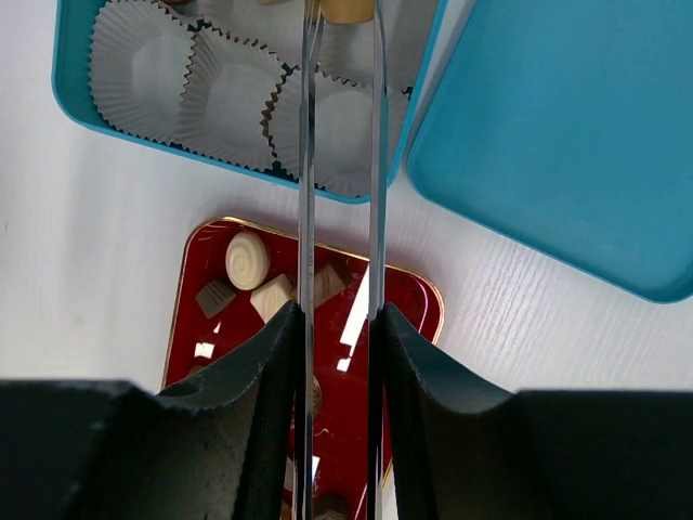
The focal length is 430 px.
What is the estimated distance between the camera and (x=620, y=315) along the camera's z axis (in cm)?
26.1

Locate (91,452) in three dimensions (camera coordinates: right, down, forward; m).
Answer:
(-0.019, 0.014, 0.031)

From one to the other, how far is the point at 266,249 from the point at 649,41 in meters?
0.246

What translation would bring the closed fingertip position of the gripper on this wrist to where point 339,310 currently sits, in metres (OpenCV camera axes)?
(-0.003, 0.016, 0.132)

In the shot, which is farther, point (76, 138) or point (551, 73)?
point (76, 138)

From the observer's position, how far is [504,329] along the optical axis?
0.894 ft

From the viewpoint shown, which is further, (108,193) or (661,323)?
(108,193)

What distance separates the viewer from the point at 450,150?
0.823 feet

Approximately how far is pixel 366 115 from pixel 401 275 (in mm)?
98

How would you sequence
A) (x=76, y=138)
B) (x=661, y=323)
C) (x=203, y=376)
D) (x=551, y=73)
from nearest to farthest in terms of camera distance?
1. (x=203, y=376)
2. (x=551, y=73)
3. (x=661, y=323)
4. (x=76, y=138)

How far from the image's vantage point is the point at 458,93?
0.799ft

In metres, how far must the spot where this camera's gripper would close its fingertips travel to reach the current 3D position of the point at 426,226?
0.131

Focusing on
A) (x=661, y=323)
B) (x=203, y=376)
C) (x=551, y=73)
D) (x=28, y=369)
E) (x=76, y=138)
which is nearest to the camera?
(x=203, y=376)

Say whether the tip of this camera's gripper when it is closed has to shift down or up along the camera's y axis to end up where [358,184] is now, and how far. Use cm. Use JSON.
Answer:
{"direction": "up", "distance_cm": 6.2}

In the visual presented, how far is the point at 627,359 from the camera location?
0.875ft

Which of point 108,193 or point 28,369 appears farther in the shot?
point 28,369

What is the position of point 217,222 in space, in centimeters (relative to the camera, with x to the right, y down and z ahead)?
(-8.2, -2.3, 26.5)

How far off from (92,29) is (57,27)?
2.1 cm

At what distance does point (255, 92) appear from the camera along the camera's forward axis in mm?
253

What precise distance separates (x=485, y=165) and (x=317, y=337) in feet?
0.503

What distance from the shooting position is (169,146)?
0.710ft

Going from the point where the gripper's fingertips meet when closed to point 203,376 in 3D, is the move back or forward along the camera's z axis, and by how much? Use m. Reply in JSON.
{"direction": "back", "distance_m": 0.067}

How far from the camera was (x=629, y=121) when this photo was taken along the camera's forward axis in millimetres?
236

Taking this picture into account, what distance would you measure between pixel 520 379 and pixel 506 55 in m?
0.200

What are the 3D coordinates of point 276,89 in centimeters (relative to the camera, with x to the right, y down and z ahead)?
(-3.9, -9.2, 22.8)

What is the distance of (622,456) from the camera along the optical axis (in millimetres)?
31

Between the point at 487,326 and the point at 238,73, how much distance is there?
22.0 cm
